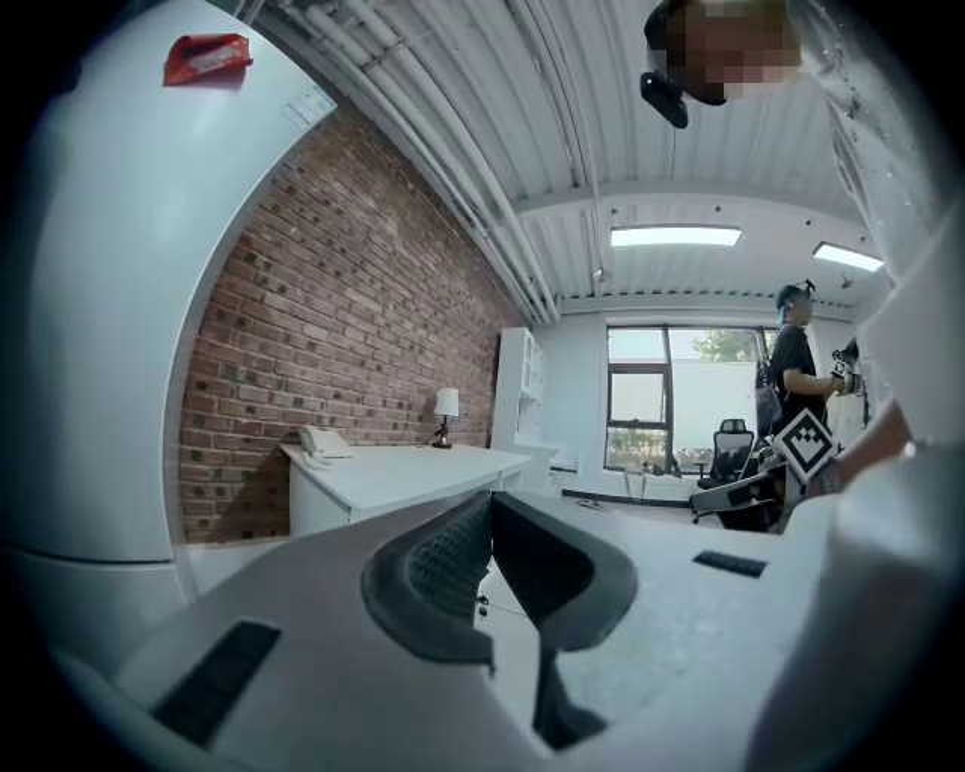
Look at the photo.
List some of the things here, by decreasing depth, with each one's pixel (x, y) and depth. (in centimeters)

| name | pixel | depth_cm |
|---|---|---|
| white cabinet | [517, 413] | 211.5 |
| white table lamp | [447, 406] | 139.9 |
| white telephone | [320, 447] | 64.3 |

